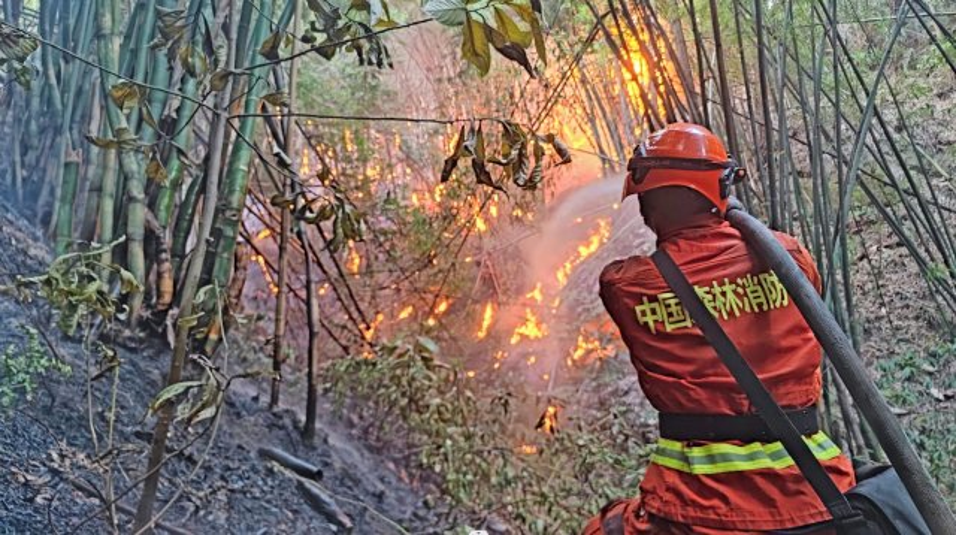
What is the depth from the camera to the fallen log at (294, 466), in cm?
299.2
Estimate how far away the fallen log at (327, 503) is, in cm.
288.5
